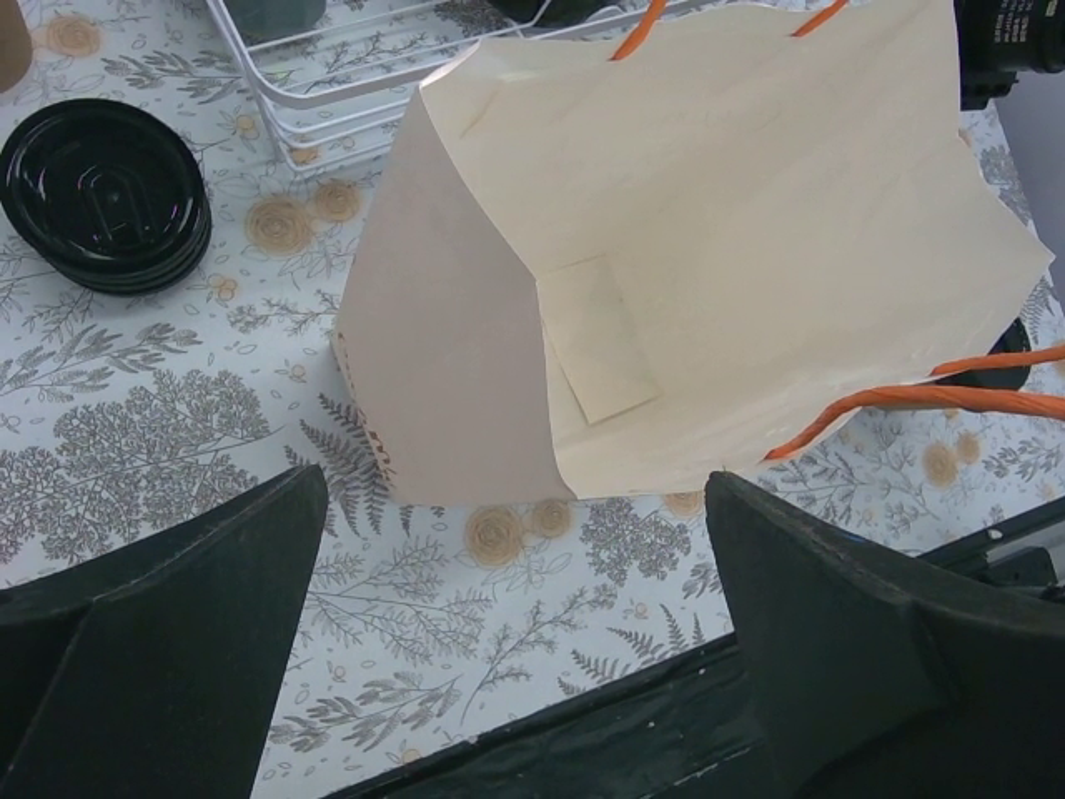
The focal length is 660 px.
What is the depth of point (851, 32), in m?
0.22
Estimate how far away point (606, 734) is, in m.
0.42
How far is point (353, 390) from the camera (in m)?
0.37
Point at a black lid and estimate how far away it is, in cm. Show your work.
Pixel: (102, 190)
Edge pixels: (105, 100), (105, 292)
Size in the image = 292 - 100 = 192 px
True size ≈ 9.6 cm
Distance from the camera = focal length * true size / size in the image = 660 * 9.6 / 192 = 33.0 cm
